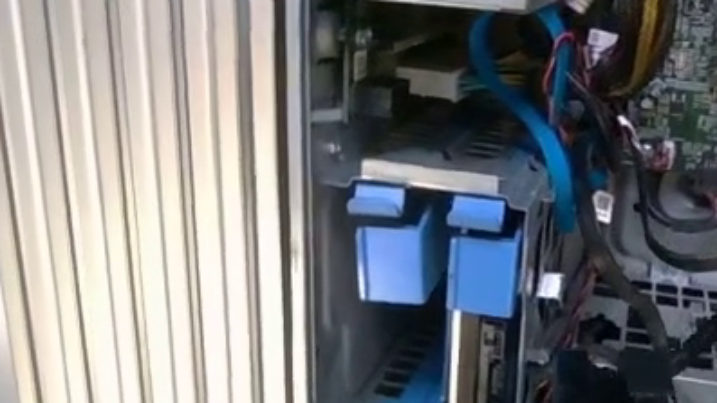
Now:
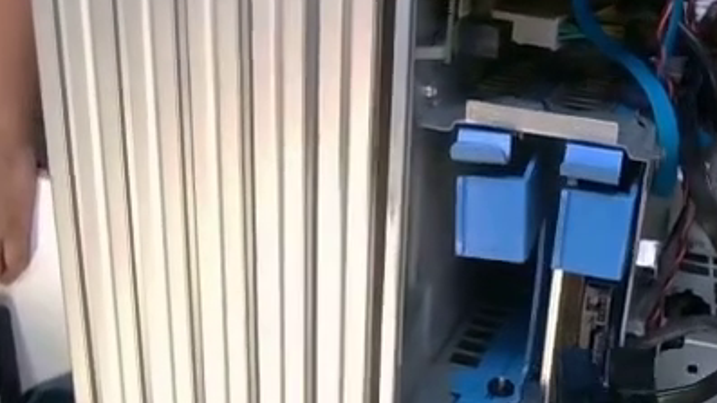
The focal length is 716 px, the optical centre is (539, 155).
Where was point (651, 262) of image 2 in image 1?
[555, 294]
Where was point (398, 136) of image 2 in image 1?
[296, 195]
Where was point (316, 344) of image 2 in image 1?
[263, 376]
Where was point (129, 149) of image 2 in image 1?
[70, 194]
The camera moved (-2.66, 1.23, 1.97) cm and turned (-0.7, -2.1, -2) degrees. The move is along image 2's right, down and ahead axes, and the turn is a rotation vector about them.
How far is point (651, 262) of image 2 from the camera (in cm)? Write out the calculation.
In image 1: (555, 294)
Lens distortion: small
With the camera's turn undone = (555, 294) rotated by (0.7, 2.1, 2) degrees = (577, 286)
Shift in x = 577 - 651 = -74 px
Pixels from centre = 577 - 539 = 38 px
Depth = (focal length * move right - pixels from centre * move ahead) / shift = (716 * (-2.66) - 38 * 1.97) / (-74) = (-1904.56 - 74.86) / (-74) = -1979.42 / (-74) = 26.7 cm
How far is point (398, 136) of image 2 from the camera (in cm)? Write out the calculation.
In image 1: (296, 195)
Lens distortion: small
With the camera's turn undone = (296, 195) rotated by (0.7, 2.1, 2) degrees = (324, 178)
Shift in x = 324 - 398 = -74 px
Pixels from centre = 324 - 539 = -215 px
Depth = (focal length * move right - pixels from centre * move ahead) / shift = (716 * (-2.66) - (-215) * 1.97) / (-74) = (-1904.56 - (-423.55)) / (-74) = -1481.01 / (-74) = 20.0 cm
